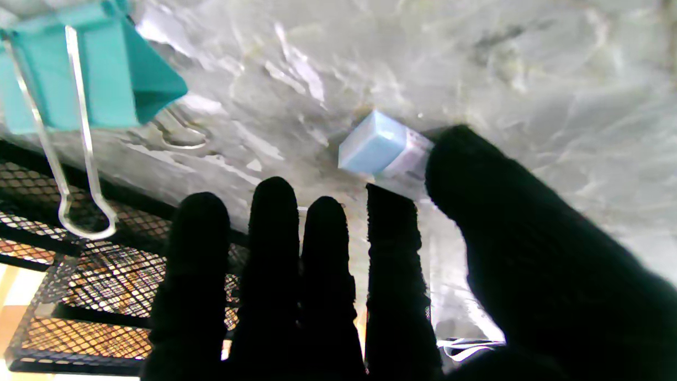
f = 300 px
Can you see whether the spot at pixel (x=628, y=149) or the spot at pixel (x=22, y=158) is farther from the camera? the spot at pixel (x=22, y=158)
Depth of the spot at pixel (x=180, y=176) from the viewer, in m? 0.147 m
Verify: the spot at pixel (x=435, y=14) has smaller depth from the camera than the spot at pixel (x=217, y=186). (Y/N) Y
Distance from camera to the spot at pixel (x=655, y=49): does it exceed 0.15 m? (Y/N) N
Would you say the spot at pixel (x=345, y=135) lies more than 0.18 m from where the camera is? (Y/N) N
What's the spatial distance between the spot at pixel (x=628, y=149) and the spot at pixel (x=655, y=49), in m? 0.040 m
How far apart, point to point, are the spot at pixel (x=217, y=186) and the spot at pixel (x=22, y=158), in m? 0.088 m
